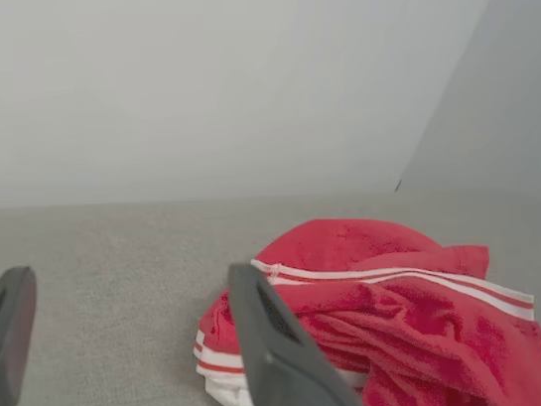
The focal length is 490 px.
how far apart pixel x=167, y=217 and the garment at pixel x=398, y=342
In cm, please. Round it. 28 cm
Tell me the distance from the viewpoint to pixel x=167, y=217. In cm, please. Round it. 49 cm
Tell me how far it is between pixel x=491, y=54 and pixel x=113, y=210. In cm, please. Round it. 69 cm
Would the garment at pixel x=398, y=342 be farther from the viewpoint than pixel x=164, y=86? nope
